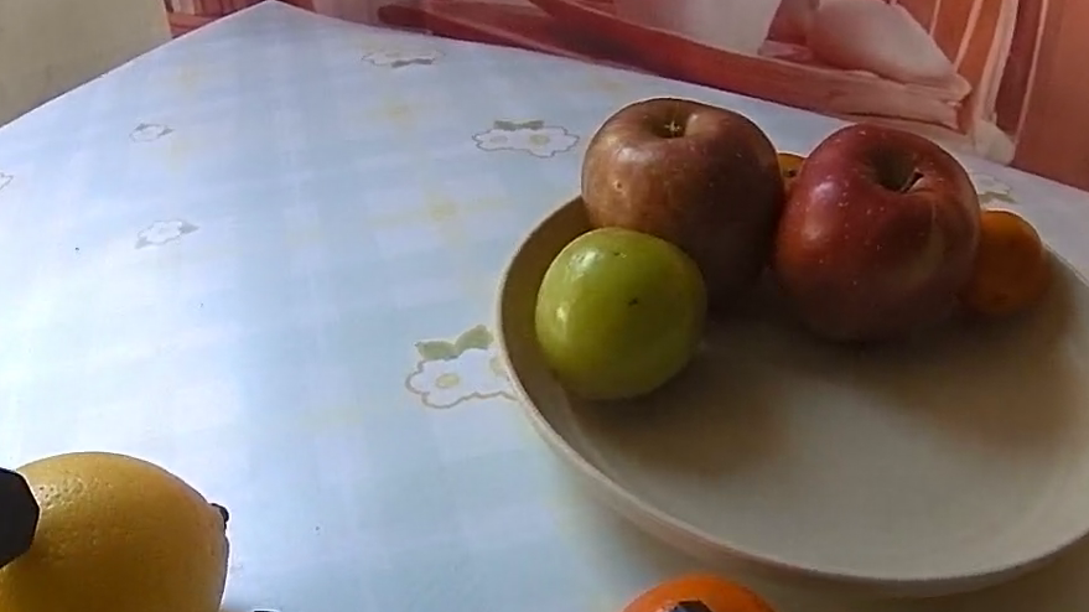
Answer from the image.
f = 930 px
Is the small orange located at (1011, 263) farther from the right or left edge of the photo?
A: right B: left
B
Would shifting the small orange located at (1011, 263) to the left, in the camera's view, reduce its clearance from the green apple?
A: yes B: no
A
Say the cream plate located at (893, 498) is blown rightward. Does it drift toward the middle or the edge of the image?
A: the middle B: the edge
B
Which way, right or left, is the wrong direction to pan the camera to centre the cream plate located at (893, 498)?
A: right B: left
B
